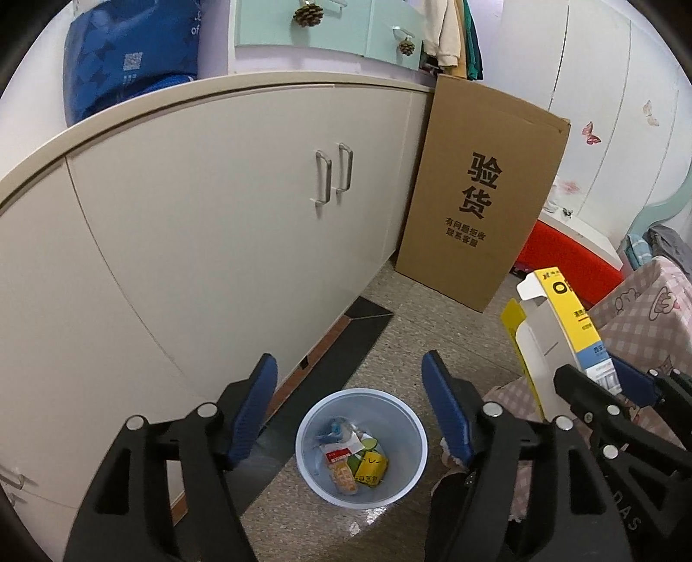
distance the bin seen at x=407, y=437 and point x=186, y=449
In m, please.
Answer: 0.535m
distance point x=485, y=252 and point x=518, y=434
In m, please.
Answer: 0.929m
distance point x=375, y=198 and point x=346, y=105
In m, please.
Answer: 0.313m
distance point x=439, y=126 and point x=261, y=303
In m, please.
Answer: 0.723m
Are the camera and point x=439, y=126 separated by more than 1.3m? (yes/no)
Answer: No
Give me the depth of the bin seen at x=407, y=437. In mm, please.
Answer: 486mm
